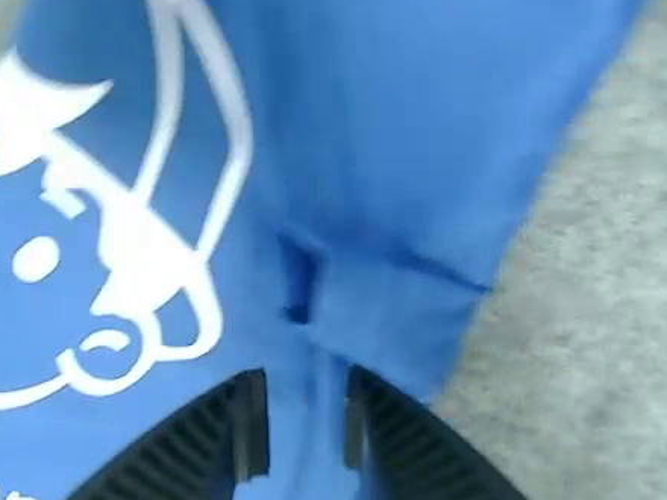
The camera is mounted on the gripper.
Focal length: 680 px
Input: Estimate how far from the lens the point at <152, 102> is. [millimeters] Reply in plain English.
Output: I'd say 169 mm.
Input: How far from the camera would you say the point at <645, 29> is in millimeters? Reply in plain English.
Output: 167 mm.
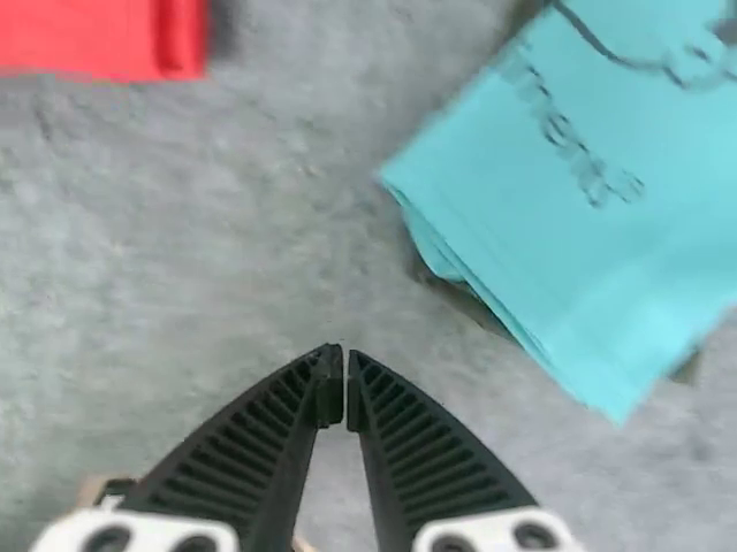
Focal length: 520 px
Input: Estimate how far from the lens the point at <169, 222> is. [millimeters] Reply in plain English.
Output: I'd say 239 mm.
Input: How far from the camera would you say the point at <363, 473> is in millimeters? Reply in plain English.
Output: 276 mm.
